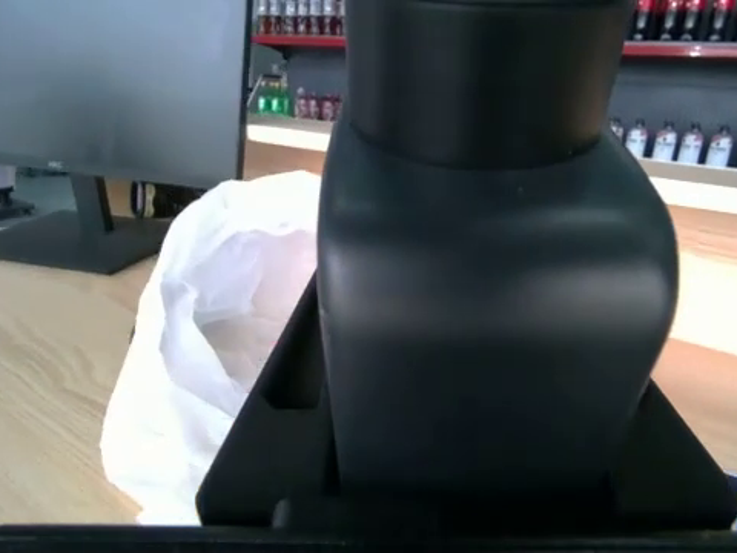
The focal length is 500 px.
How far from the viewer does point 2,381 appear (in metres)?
0.442

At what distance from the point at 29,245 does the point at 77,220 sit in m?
0.111

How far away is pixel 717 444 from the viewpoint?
1.225 feet

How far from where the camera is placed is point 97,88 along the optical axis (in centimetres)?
66.1

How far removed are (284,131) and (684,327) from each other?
20.85 inches

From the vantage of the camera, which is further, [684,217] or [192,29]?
[192,29]

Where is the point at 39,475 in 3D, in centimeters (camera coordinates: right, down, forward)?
(-21.4, 13.0, 34.4)

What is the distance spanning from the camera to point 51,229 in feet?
2.563

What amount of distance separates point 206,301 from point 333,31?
1.958 meters

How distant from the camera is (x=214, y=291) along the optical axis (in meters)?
0.435

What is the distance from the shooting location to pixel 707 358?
1.623 ft

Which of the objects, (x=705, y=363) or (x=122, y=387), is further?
(x=705, y=363)

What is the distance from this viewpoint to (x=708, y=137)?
169.2 centimetres

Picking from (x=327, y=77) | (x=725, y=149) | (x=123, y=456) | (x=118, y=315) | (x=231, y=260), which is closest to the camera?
(x=123, y=456)

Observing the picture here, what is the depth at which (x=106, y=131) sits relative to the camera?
68.3cm

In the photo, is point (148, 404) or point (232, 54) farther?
point (232, 54)

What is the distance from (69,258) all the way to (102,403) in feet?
1.138

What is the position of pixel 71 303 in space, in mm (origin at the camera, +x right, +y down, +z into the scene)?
(-329, 30, 582)

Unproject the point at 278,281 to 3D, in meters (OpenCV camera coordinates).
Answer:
(-0.087, 0.005, 0.505)

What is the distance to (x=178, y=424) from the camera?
1.078ft

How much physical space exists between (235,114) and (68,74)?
219 mm

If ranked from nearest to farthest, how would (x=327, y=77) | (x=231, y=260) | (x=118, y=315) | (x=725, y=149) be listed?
(x=231, y=260) → (x=118, y=315) → (x=725, y=149) → (x=327, y=77)

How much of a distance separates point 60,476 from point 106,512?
0.051 metres
